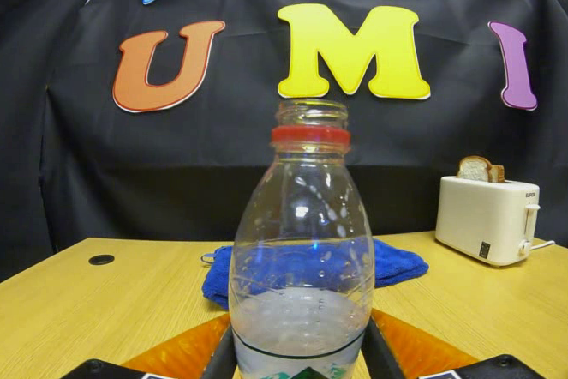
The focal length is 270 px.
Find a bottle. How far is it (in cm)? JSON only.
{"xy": [301, 284], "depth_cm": 9.1}
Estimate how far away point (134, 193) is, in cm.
52.8
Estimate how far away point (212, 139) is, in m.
0.513
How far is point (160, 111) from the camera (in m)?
0.505
